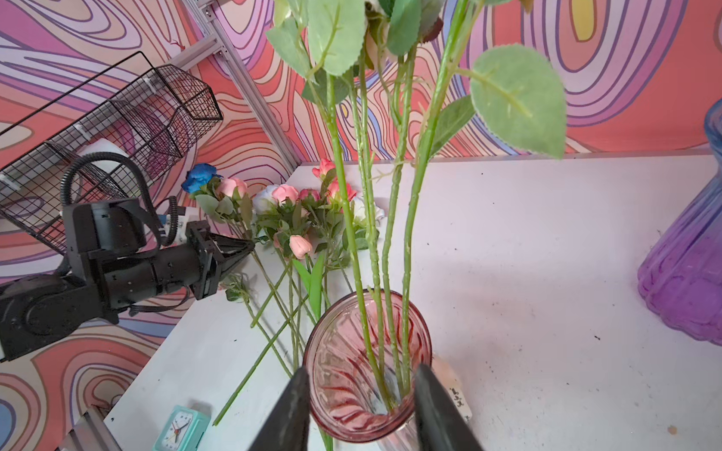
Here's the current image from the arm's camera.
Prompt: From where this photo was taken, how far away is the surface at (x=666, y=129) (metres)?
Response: 0.465m

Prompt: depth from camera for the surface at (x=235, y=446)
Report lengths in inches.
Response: 16.8in

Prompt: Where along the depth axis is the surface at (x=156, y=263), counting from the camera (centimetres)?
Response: 36.9cm

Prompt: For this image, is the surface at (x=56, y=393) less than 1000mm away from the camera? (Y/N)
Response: Y

